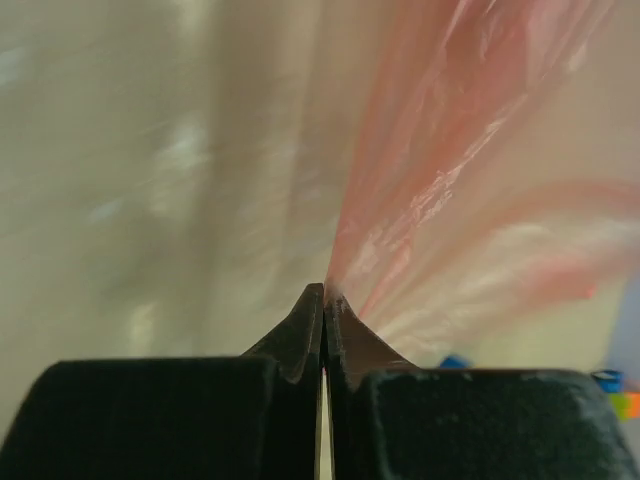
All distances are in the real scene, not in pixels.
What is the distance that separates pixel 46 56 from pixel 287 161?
4.37 inches

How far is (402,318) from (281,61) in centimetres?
19.6

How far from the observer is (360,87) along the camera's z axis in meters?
0.230

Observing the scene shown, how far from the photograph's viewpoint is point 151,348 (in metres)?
0.188

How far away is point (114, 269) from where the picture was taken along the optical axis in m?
0.176

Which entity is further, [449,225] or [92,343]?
[449,225]

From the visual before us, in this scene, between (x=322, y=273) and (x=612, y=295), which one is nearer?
(x=322, y=273)

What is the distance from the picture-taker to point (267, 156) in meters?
0.207

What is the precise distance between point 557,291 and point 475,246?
0.151m

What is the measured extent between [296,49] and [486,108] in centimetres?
16.2

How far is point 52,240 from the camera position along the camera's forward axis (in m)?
0.162

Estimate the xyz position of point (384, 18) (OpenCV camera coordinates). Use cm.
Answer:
(3.3, -13.5, 23.1)

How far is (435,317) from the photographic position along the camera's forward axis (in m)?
0.320

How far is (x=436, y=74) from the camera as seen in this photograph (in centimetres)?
26.1

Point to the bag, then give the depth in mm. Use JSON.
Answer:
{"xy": [450, 191], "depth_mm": 297}

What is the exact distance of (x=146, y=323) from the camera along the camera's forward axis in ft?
0.605

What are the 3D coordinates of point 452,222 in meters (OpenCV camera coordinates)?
(0.097, -0.018, 0.307)

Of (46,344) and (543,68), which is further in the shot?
(543,68)
